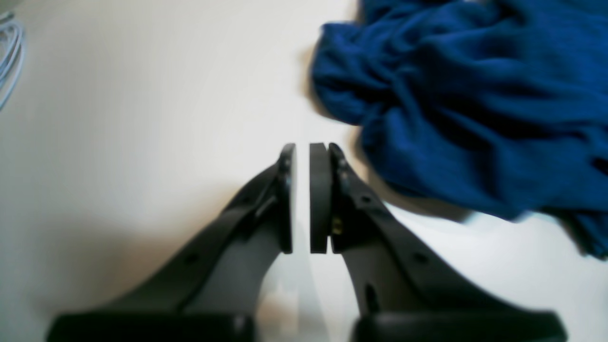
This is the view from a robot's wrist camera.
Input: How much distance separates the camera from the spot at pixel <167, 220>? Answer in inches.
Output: 7.4 in
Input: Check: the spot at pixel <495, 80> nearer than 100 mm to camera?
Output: No
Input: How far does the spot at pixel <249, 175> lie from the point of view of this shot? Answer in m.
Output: 0.186 m
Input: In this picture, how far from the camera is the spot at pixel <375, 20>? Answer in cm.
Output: 20.2 cm
